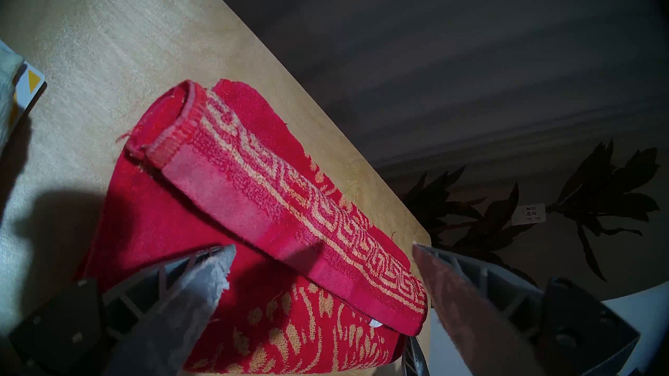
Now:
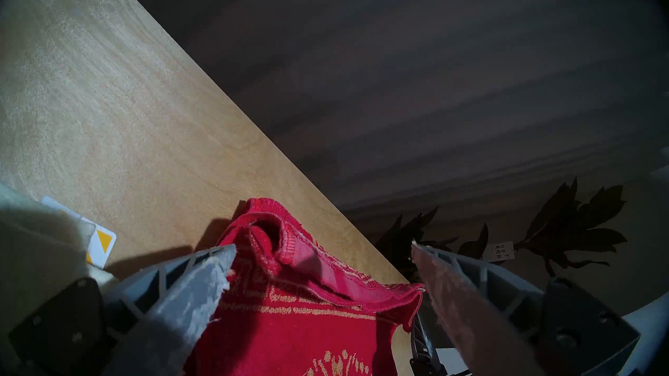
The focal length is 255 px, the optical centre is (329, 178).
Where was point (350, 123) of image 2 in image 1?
[370, 69]
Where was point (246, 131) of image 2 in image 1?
[220, 13]
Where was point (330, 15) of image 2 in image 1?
out of view
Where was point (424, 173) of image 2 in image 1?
[451, 127]
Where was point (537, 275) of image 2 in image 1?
[568, 241]
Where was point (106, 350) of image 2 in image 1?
on the gripper
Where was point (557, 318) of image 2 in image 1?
on the gripper
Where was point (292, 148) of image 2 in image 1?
hidden
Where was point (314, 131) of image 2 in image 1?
[331, 79]
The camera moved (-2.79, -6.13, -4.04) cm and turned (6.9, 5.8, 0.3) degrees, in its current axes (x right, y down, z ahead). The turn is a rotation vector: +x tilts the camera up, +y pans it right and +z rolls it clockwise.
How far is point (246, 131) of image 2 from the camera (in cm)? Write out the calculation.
Match in image 1: (220, 13)
Lens distortion: too large to triangulate
Depth ~ 22.3 cm
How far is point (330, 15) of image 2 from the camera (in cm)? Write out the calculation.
Match in image 1: out of view, so can't triangulate
Depth ~ 62.6 cm
